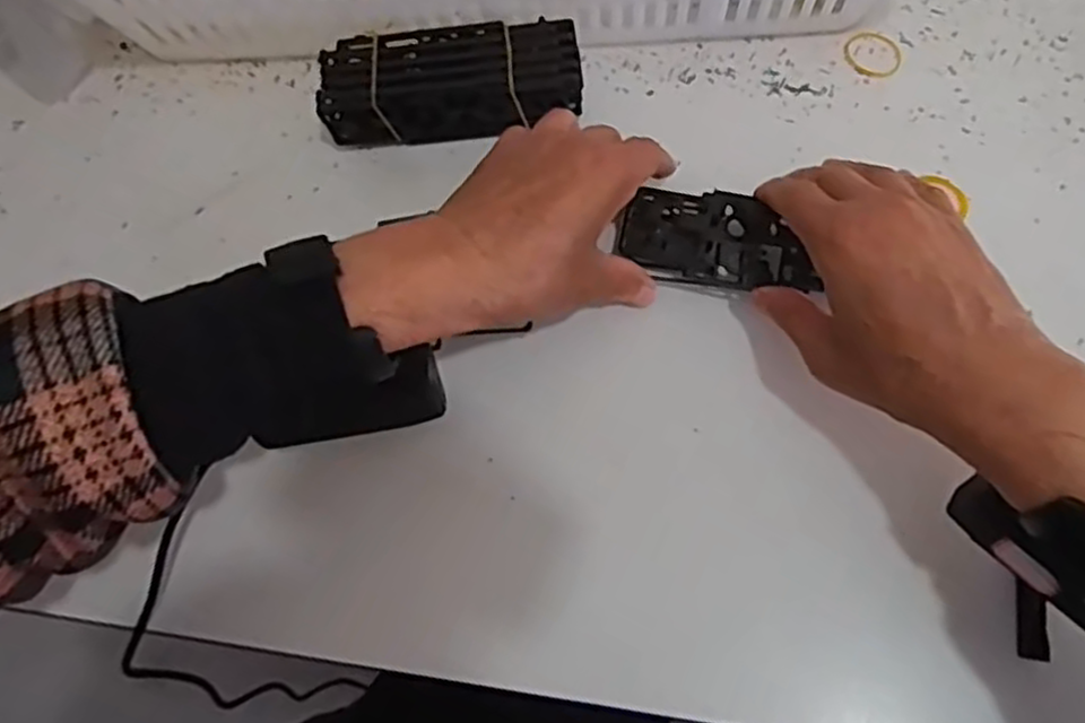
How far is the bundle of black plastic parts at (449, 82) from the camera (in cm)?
41.9
